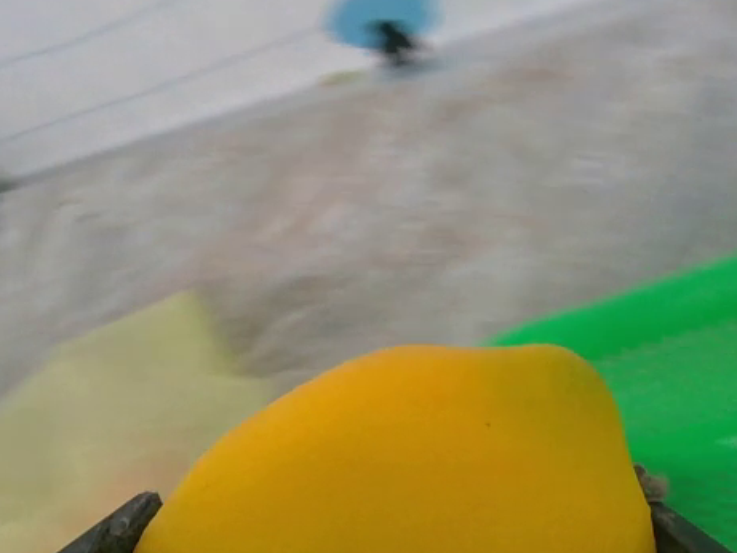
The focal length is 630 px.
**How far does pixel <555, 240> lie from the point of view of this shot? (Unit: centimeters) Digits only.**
36

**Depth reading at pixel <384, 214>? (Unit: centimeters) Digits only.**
43

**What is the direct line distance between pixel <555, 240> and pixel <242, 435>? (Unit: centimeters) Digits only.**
30

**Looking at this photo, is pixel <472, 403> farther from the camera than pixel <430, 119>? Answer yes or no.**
No

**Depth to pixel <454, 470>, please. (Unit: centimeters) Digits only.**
8

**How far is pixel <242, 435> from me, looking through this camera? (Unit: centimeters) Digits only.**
9

